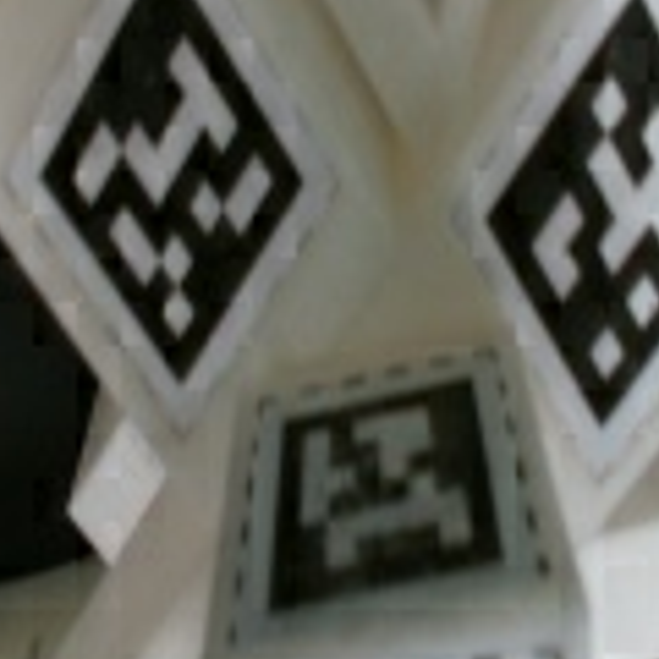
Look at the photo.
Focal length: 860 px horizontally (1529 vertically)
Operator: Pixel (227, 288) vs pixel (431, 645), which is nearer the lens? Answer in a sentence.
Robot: Pixel (431, 645) is closer to the camera.
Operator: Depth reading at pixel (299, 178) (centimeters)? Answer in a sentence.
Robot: Pixel (299, 178) sits about 9.1 centimetres away.
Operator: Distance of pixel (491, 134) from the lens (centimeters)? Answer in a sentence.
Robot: I'd say 8.9 centimetres.
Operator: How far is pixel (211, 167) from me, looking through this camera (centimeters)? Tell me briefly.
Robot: Depth: 9.1 centimetres.
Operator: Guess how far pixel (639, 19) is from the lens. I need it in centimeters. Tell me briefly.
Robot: Looks like 8.6 centimetres.
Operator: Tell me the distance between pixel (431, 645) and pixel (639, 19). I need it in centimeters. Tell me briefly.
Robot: Looks like 4.3 centimetres.
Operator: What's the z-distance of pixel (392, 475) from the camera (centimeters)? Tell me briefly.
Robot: 8.1 centimetres.
